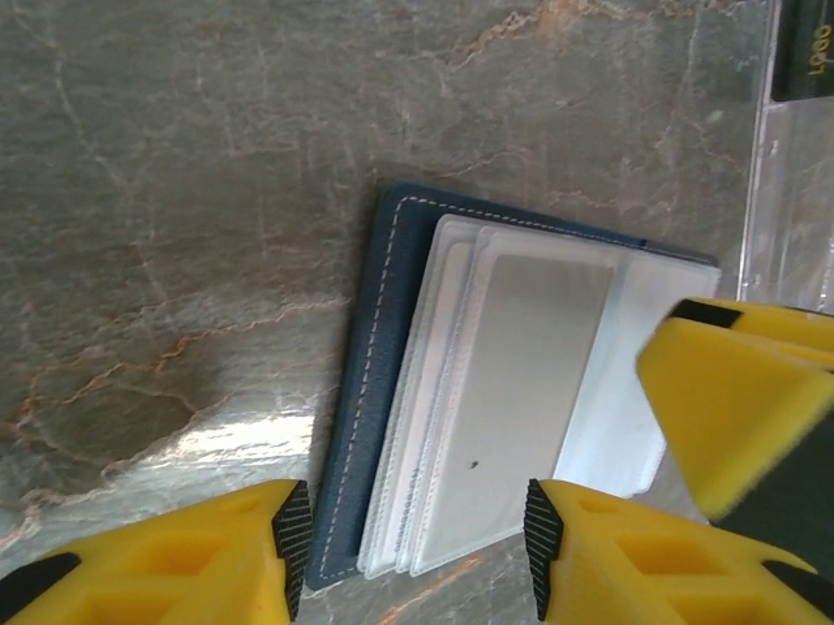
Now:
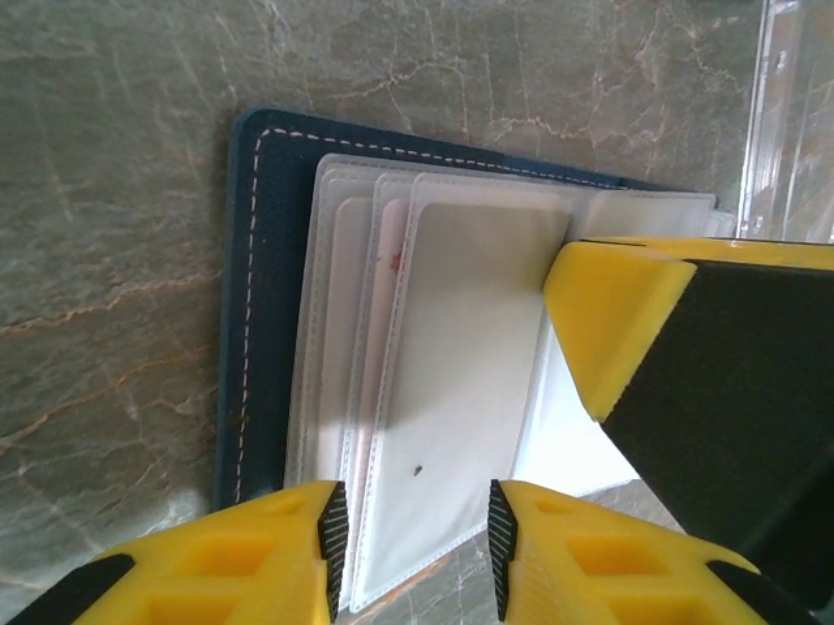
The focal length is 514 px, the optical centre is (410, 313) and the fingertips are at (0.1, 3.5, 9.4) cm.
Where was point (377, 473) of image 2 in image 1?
[444, 467]
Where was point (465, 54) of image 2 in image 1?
[529, 145]
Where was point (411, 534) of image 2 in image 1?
[465, 519]
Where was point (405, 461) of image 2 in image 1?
[465, 456]
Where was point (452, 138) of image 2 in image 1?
[518, 206]
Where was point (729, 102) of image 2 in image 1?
[730, 180]
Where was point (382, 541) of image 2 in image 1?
[440, 521]
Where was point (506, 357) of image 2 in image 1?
[555, 375]
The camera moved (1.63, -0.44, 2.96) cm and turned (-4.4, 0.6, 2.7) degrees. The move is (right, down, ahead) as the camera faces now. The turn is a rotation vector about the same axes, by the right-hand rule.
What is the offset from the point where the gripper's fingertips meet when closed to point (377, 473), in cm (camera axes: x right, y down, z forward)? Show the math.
Match in image 1: (444, 467)
Lens distortion: small
With the camera's turn undone = (444, 467) rotated by (4.4, -0.6, -2.7) degrees = (444, 423)
Parallax in x = 444 − 377 = 67 px
Pixels from centre = 444 − 410 = 34 px
Depth = (focal length × move right − pixels from centre × move ahead) / parallax = (514 × 1.63 − 34 × 2.96) / 67 = (837.82 − 100.64) / 67 = 737.18 / 67 = 11.0 cm
Right of the camera = (x − centre x) × depth / focal length = (377 − 410) × 11.0 / 514 = -0.7 cm
Down from the camera = (y − centre y) × depth / focal length = (473 − 313) × 11.0 / 514 = 3.4 cm
From the fingertips = (right, down, depth) − fingertips = (-0.7, 3.4, 11.0) − (0.1, 3.5, 9.4) = (-0.8, -0.1, 1.6) cm
Is that point where the fingertips would close? maybe
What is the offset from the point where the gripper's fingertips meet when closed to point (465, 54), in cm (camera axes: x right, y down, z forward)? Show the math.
Match in image 1: (529, 145)
Lens distortion: small
With the camera's turn undone = (529, 145) rotated by (4.4, -0.6, -2.7) degrees = (518, 95)
Parallax in x = 518 − 465 = 53 px
Pixels from centre = 518 − 410 = 108 px
Depth = (focal length × move right − pixels from centre × move ahead) / parallax = (514 × 1.63 − 108 × 2.96) / 53 = (837.82 − 319.68) / 53 = 518.14 / 53 = 9.8 cm
Right of the camera = (x − centre x) × depth / focal length = (465 − 410) × 9.8 / 514 = 1.0 cm
Down from the camera = (y − centre y) × depth / focal length = (54 − 313) × 9.8 / 514 = -4.9 cm
From the fingertips = (right, down, depth) − fingertips = (1.0, -4.9, 9.8) − (0.1, 3.5, 9.4) = (0.9, -8.4, 0.4) cm
Is that point where the fingertips would close? no
